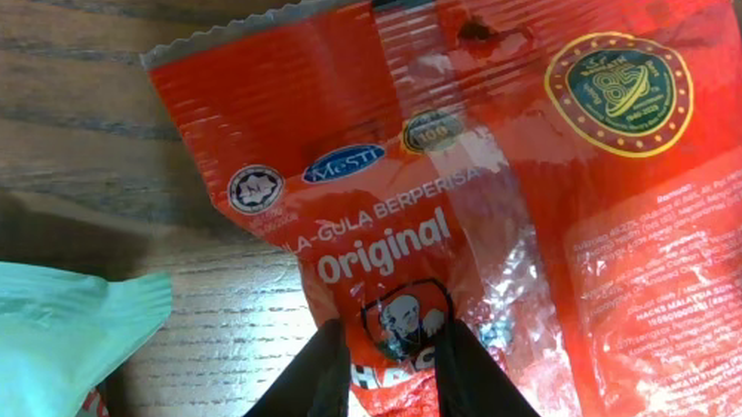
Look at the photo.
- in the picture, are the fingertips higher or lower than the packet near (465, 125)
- Lower
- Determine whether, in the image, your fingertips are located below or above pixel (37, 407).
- Above
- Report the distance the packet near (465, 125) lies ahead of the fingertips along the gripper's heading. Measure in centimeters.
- ~1.2 centimetres
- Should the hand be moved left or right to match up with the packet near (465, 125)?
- Right
